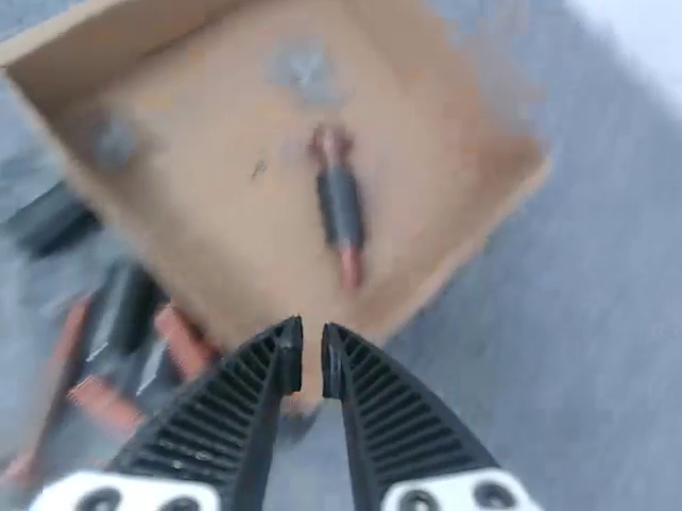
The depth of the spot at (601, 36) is 0.278 m.
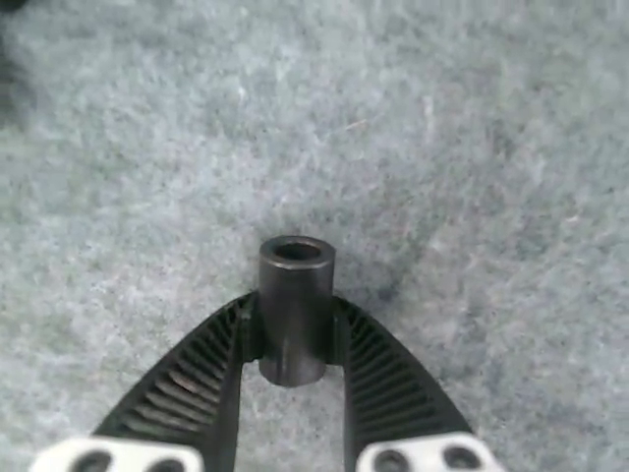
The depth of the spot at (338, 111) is 0.114 m.
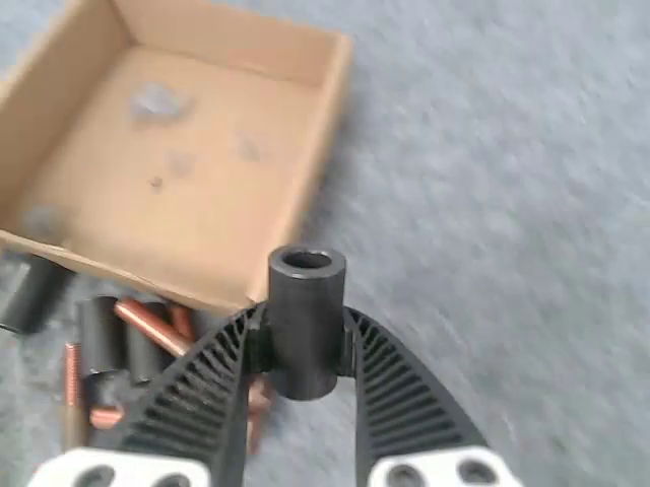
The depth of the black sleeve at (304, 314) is 0.106 m.
